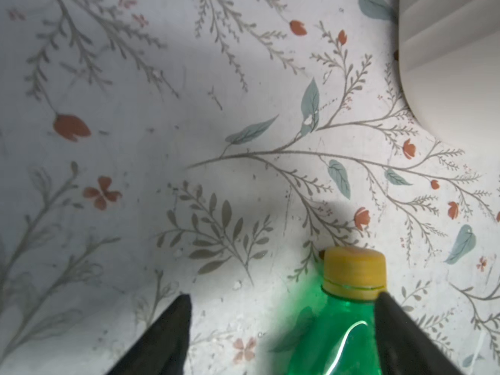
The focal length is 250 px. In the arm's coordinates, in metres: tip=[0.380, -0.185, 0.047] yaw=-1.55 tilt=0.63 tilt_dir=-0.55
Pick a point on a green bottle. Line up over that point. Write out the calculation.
Green bottle: at (335, 360)
Going straight down, the gripper lands at: (255, 277)
Gap right in the picture ≈ 0.028 m
Gap up in the picture ≈ -0.028 m
Picture right, in the arm's axes = (cos(yaw), sin(yaw)) = (cos(-1.55), sin(-1.55)) = (0.021, -1.000)
Picture up, in the arm's axes = (-sin(yaw), cos(yaw)) = (1.000, 0.021)
Move = gap right × picture right + gap up × picture up = 0.028 × (0.021, -1.000) + (-0.028) × (1.000, 0.021) = (-0.027, -0.029) m
Target = tip + move = (0.380, -0.185) + (-0.027, -0.029) = (0.353, -0.214) m
Distance to move = √((-0.027)² + (-0.029)²) = 0.040 m
Lined up before moving (within 0.02 m)? 0.040 ≥ 0.02, so no
